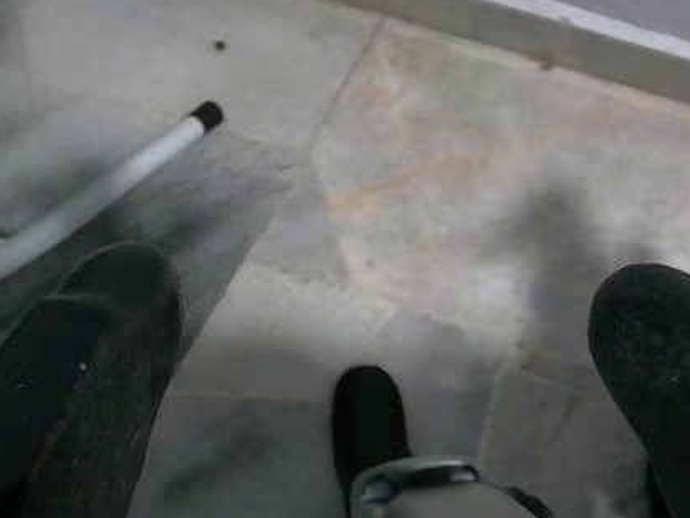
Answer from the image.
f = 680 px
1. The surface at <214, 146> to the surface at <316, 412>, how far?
11.3 inches
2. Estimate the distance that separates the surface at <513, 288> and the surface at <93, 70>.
19.4 inches
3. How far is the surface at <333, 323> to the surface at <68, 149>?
12.9 inches
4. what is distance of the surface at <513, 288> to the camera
26.5 inches
